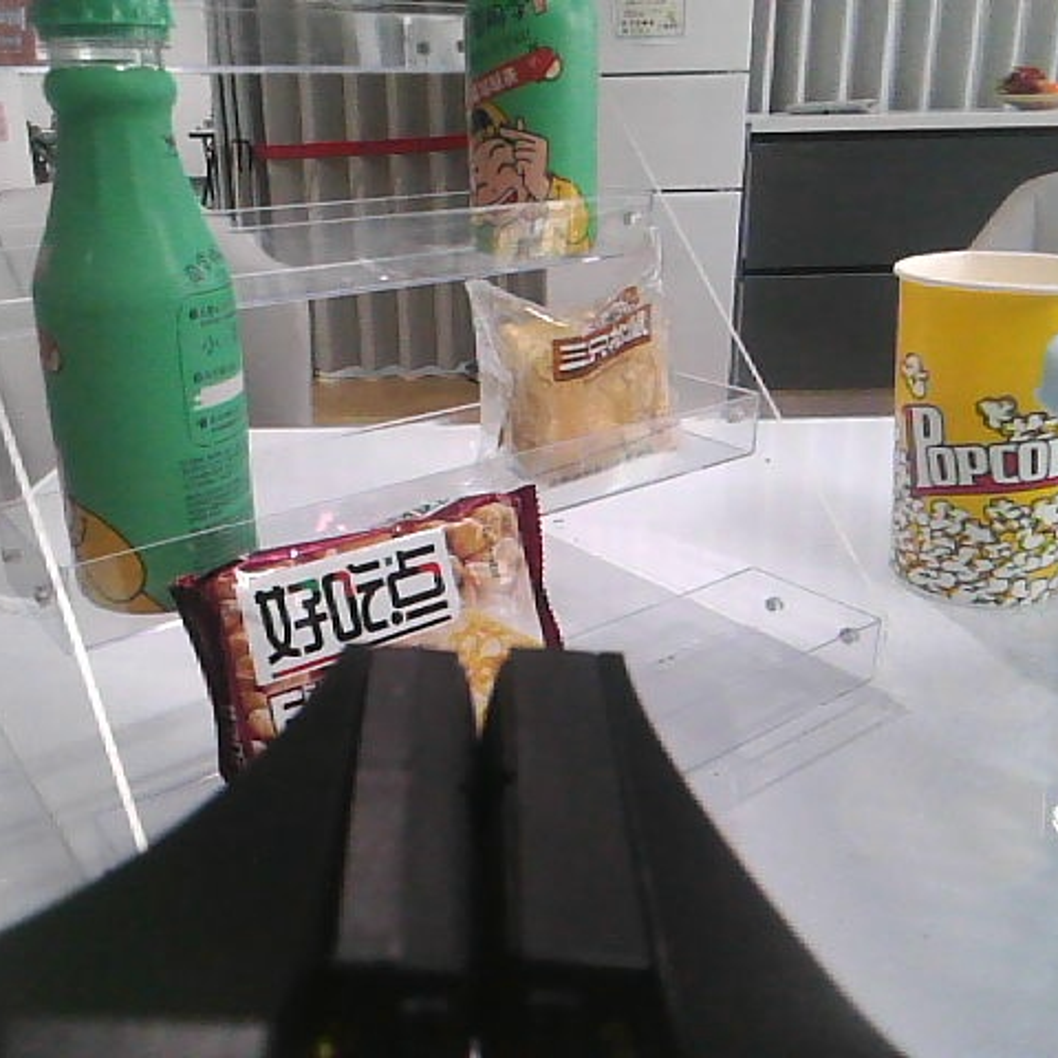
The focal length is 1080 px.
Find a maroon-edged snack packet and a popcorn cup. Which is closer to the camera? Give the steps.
Maroon-edged snack packet: at (373, 620), depth ~ 36.9 cm
Popcorn cup: at (1001, 430), depth ~ 54.8 cm
Comparison: 36.9 < 54.8
Answer: maroon-edged snack packet
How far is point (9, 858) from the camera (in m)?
0.415
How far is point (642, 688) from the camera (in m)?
0.519
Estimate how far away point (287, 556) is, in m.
0.361
